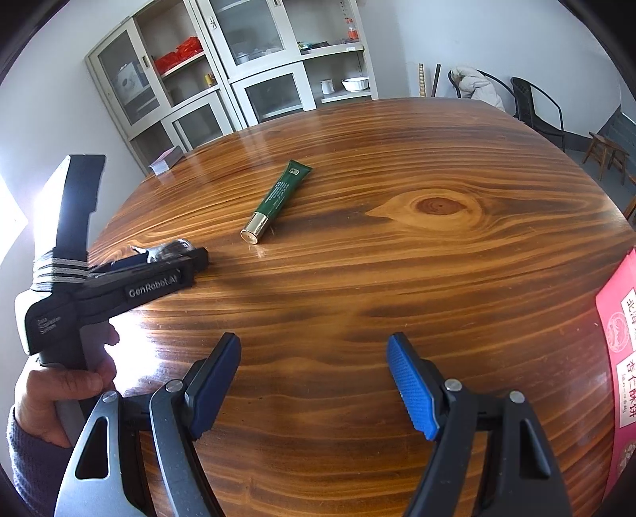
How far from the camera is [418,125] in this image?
1.031 ft

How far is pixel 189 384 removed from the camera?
0.246 feet

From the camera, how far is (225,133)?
1290 mm

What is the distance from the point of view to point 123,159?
3.867ft

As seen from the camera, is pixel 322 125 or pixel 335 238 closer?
pixel 335 238

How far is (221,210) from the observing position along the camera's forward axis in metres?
0.275

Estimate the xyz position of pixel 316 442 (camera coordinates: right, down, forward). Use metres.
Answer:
(0.002, 0.088, 0.105)

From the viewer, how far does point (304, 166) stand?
268 millimetres

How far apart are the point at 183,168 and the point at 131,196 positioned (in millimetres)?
198

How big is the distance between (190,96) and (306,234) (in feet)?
6.016

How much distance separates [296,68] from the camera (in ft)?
3.302

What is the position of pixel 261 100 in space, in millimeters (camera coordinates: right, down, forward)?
(-313, -1052, 1226)

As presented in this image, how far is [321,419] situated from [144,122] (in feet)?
6.044

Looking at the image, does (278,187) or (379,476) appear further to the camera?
(278,187)

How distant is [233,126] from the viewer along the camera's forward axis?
4.170 feet

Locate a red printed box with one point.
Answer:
(620, 338)

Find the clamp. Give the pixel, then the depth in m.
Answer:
[167,249], 0.205 m

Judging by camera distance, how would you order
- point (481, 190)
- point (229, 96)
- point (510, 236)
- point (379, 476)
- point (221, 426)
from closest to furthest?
1. point (379, 476)
2. point (221, 426)
3. point (510, 236)
4. point (481, 190)
5. point (229, 96)

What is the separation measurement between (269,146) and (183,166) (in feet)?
0.825
